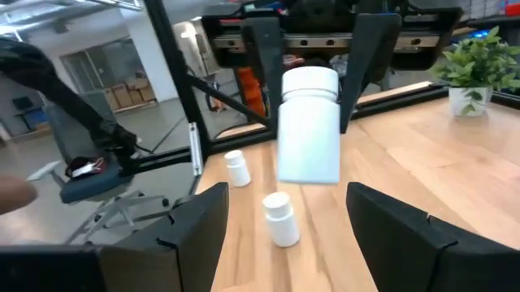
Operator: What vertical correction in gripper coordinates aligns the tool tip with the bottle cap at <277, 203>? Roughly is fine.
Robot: 14 centimetres down.
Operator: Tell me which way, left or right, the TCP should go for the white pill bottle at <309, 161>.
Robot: Right.
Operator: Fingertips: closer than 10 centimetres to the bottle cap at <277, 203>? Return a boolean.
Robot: False
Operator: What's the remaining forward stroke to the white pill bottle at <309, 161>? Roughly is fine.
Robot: About 4 centimetres.
